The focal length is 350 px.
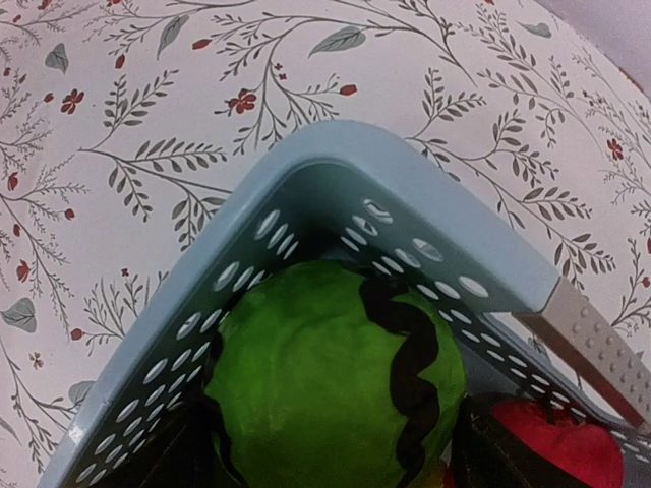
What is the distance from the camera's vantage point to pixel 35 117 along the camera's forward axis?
150mm

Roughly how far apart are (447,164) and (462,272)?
0.091 metres

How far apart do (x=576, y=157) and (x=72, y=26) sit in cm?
32.7

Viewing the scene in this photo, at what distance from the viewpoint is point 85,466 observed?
0.203 feet

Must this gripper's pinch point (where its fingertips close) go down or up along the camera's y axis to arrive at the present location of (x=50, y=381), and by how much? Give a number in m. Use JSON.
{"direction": "down", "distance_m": 0.023}

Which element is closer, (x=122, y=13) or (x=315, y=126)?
(x=315, y=126)

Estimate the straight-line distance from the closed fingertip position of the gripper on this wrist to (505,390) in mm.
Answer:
94

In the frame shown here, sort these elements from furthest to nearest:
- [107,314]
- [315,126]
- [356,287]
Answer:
1. [107,314]
2. [356,287]
3. [315,126]

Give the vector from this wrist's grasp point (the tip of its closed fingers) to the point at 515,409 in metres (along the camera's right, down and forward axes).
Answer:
(0.066, 0.007, 0.008)

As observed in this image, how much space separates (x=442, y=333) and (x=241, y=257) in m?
0.056

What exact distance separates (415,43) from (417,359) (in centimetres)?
16.0

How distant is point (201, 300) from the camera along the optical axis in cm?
7.0

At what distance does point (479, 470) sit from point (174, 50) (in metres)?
0.222

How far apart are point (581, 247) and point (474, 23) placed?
5.56 inches

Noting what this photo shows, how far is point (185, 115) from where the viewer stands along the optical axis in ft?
0.498

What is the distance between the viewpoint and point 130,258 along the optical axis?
143 millimetres

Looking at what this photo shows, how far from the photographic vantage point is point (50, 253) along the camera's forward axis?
0.142 metres

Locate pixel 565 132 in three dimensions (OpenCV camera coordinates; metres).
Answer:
(0.135, -0.062, 0.158)

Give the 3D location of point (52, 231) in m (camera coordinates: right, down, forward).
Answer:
(-0.145, -0.005, 0.143)

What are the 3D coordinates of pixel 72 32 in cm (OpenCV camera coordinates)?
(-16.9, -13.9, 15.7)

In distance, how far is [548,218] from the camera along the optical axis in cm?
15.2

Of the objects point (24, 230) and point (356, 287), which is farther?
point (24, 230)

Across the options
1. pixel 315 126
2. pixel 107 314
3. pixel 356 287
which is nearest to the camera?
pixel 315 126

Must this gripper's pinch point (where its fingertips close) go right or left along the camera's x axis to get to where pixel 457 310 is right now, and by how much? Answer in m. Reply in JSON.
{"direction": "right", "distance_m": 0.040}

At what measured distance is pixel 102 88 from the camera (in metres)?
0.153

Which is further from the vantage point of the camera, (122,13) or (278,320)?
(122,13)

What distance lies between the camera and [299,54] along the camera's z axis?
157 mm
